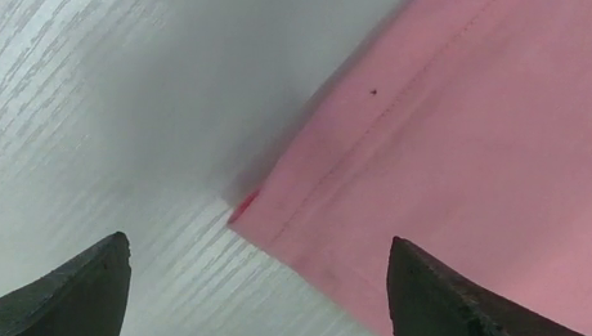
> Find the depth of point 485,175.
18.7 cm
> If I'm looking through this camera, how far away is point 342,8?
16.0 cm
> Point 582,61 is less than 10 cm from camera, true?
no
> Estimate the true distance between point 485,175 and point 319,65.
6.8 cm
